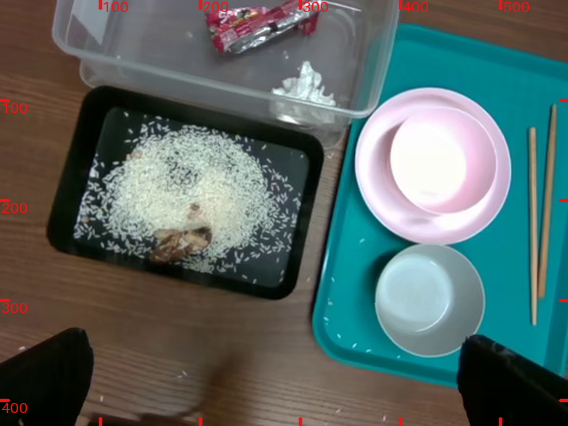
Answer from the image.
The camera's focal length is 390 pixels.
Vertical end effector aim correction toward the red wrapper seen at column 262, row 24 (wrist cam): up
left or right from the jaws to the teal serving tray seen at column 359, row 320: right
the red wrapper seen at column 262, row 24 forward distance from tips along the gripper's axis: 40 cm
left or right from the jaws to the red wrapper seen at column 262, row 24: left
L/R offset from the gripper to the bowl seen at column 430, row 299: 18 cm to the right
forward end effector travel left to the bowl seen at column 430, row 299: 29 cm
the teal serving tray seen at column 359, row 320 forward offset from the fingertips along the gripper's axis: 28 cm
